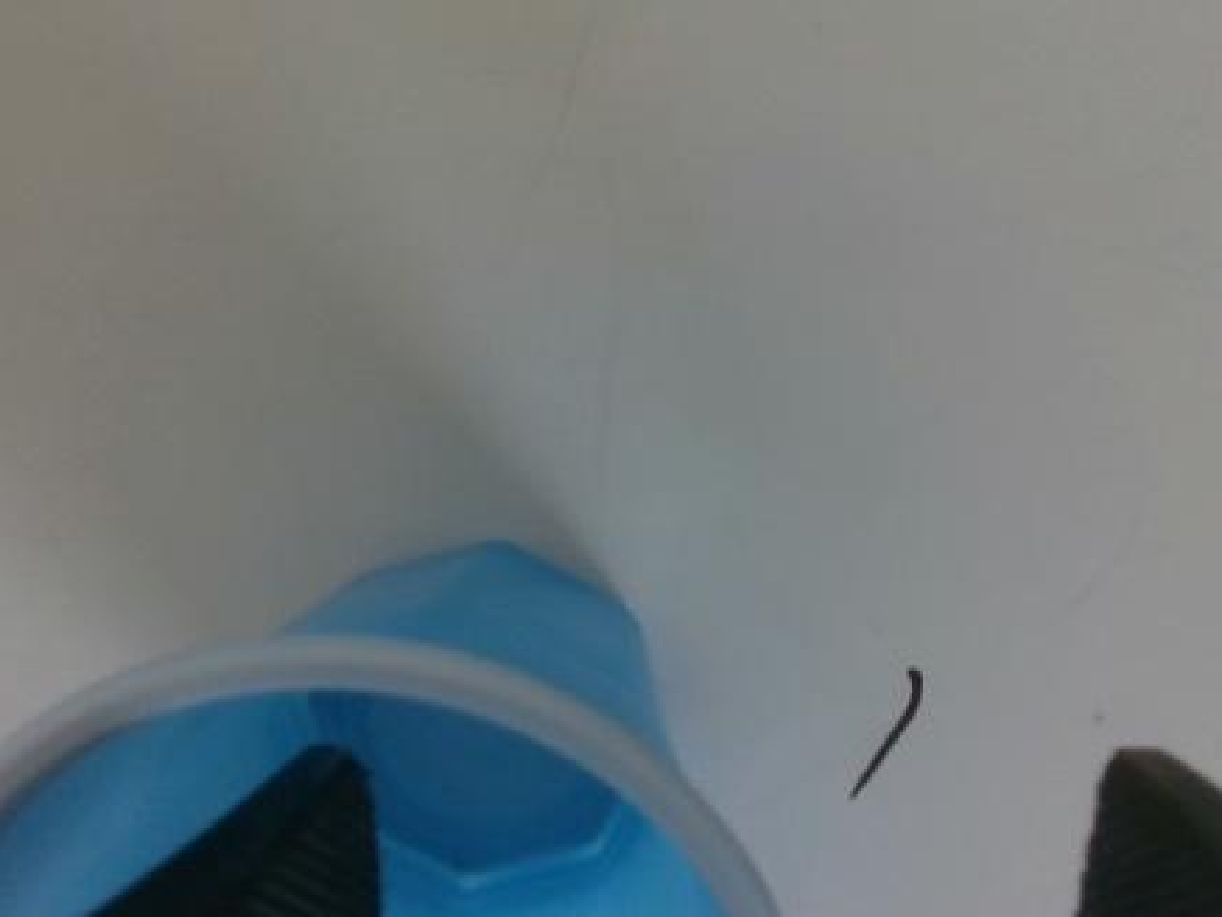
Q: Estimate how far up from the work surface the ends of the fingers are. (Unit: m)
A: Around 0.062m
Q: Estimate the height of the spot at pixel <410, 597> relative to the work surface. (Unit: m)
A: Around 0.000m
